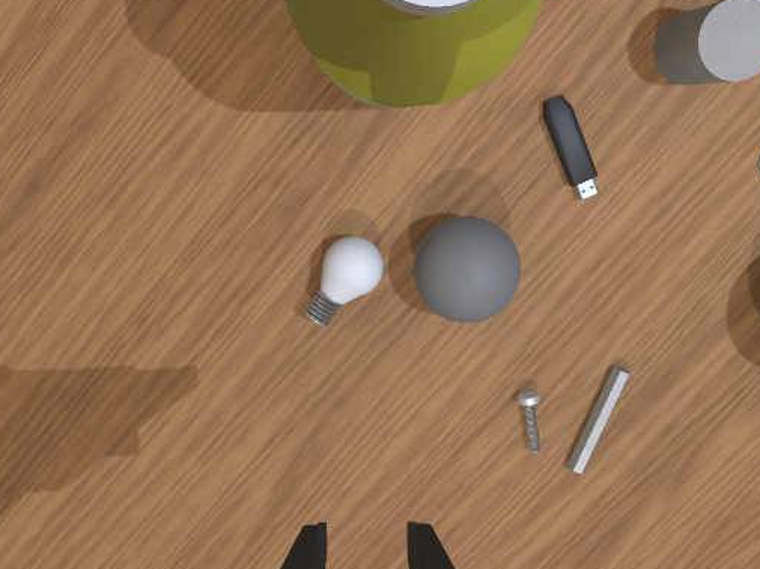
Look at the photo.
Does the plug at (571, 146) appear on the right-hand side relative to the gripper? Yes.
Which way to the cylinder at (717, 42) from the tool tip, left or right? Right.
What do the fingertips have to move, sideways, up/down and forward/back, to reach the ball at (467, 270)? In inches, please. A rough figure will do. Right 1 in / up 1 in / forward 5 in.
